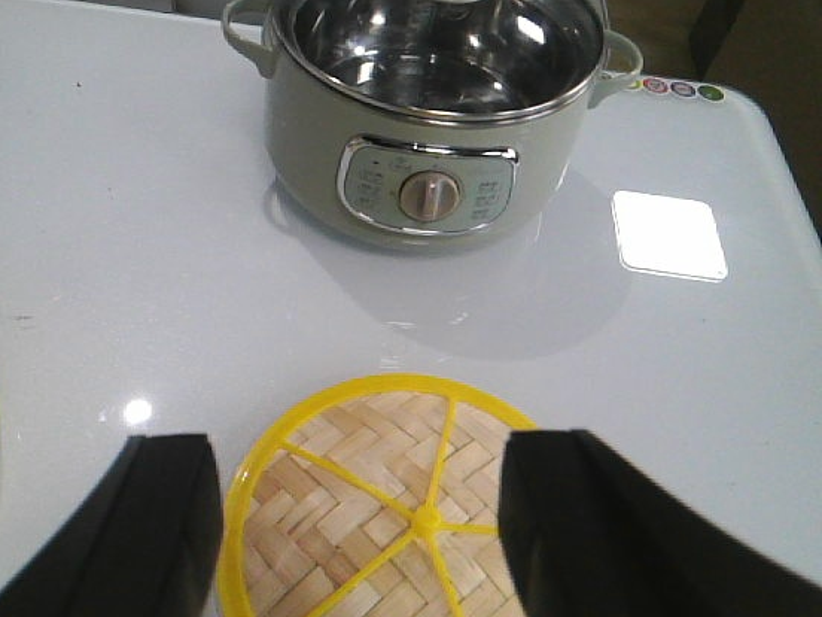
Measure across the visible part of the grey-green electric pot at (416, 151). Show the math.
Actual size ≈ 24.8 cm
Edges: (267, 99), (602, 99)
Size in pixels = 602 − 267 = 335 px
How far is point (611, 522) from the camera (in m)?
0.092
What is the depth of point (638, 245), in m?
0.607
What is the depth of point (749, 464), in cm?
48.4
